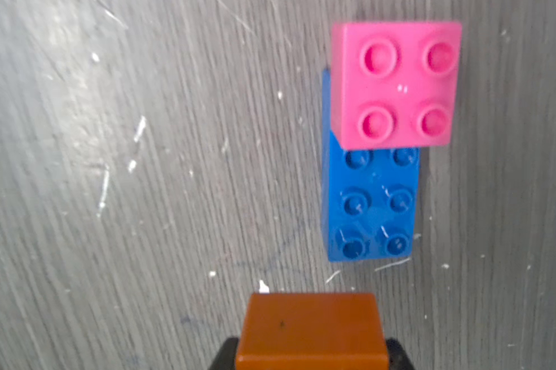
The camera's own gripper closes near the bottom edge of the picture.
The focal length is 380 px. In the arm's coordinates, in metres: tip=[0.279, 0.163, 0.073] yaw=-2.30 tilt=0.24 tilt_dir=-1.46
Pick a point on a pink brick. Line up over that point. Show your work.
Pink brick: at (392, 62)
Spot straight below the gripper: (328, 356)
Offset right in the picture ≈ 0.019 m
Offset up in the picture ≈ 0.066 m
Picture right, in the arm's axes = (cos(yaw), sin(yaw)) = (cos(-2.30), sin(-2.30)) = (-0.666, -0.746)
Picture up, in the arm's axes = (-sin(yaw), cos(yaw)) = (0.746, -0.666)
Move = offset right × picture right + offset up × picture up = 0.019 × (-0.666, -0.746) + 0.066 × (0.746, -0.666) = (0.037, -0.058) m
Goal = tip + move = (0.279, 0.163) + (0.037, -0.058) = (0.316, 0.105) m
Distance to move = √(0.037² + (-0.058)²) = 0.069 m
Already lined up (within 0.02 m)? 0.069 ≥ 0.02, so no
